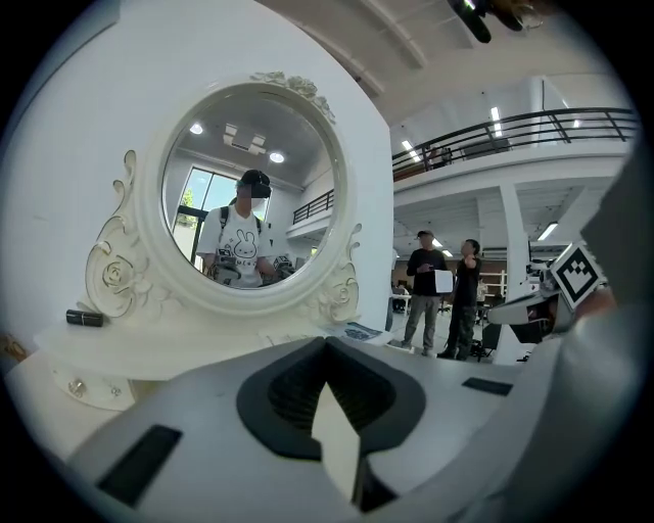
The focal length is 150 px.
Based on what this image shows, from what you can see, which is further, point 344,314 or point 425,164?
point 425,164

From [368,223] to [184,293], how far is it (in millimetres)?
588

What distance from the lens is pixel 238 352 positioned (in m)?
0.211

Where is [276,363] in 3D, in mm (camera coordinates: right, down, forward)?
(-25, 54, 68)

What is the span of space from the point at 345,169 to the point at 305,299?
1.328 ft

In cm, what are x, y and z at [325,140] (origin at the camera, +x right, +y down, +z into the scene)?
(-0.1, -39.4, 44.4)

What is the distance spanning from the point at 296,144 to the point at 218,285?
1.422ft

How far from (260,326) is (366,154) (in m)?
0.744

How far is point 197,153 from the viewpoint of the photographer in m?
0.239

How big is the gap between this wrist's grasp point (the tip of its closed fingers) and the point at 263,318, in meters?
0.248

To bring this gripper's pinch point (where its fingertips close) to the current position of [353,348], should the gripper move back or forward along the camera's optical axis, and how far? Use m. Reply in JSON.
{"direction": "back", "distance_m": 0.024}

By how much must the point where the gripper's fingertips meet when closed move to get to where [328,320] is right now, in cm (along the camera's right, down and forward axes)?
(0.0, 11.9, 29.5)

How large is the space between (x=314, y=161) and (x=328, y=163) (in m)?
0.056

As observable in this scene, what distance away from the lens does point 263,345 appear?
0.247 metres

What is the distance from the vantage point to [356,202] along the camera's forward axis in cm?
46.1

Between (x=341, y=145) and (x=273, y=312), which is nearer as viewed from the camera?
(x=273, y=312)

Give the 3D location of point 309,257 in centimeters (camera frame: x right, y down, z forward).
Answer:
(-4.4, 0.1, 40.9)

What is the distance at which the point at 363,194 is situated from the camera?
0.562 m

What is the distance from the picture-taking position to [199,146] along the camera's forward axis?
0.238 m

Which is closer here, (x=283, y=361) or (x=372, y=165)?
(x=283, y=361)

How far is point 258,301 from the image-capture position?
28.5 centimetres

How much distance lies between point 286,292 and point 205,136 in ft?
1.341

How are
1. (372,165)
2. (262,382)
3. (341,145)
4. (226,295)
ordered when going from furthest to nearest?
(372,165), (341,145), (226,295), (262,382)

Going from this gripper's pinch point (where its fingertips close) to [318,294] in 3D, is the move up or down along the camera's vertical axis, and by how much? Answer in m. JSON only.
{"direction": "down", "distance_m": 0.042}

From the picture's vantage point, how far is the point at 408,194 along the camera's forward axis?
272.7 cm

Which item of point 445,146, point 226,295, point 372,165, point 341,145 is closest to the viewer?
point 226,295

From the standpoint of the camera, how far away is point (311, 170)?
428 millimetres
